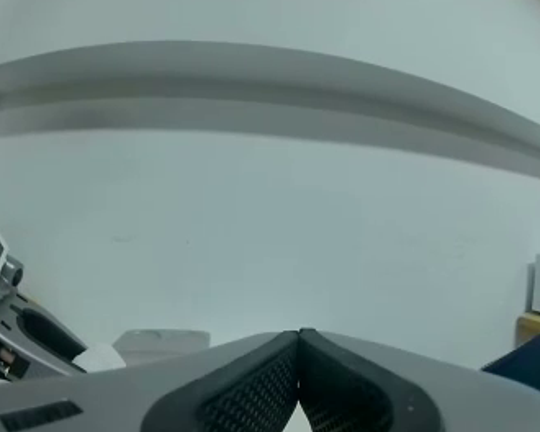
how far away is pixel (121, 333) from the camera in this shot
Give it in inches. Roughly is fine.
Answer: 22 inches.
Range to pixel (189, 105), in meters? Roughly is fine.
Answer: 0.61 meters.
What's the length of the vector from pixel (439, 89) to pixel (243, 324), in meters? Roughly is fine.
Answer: 0.82 meters.
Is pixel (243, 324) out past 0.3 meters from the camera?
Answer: Yes.
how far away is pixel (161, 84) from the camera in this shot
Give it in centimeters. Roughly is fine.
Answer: 60 centimeters.
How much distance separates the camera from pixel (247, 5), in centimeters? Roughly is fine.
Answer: 48 centimeters.
